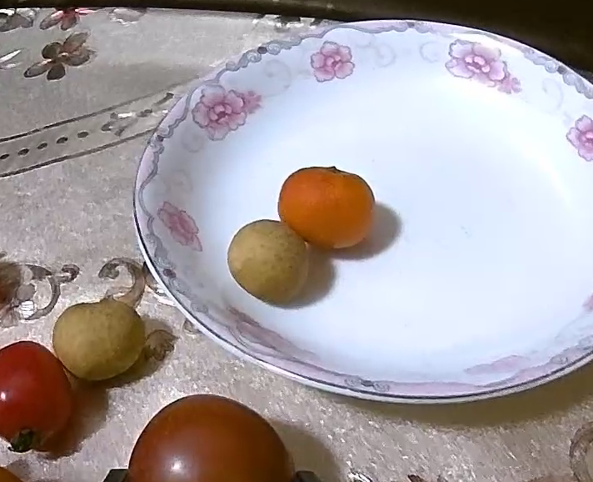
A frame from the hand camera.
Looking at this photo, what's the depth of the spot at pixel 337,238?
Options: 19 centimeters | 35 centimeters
19 centimeters
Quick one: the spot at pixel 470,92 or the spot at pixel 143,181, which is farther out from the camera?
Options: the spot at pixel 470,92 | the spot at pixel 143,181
the spot at pixel 470,92
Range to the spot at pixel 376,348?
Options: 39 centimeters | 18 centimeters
18 centimeters
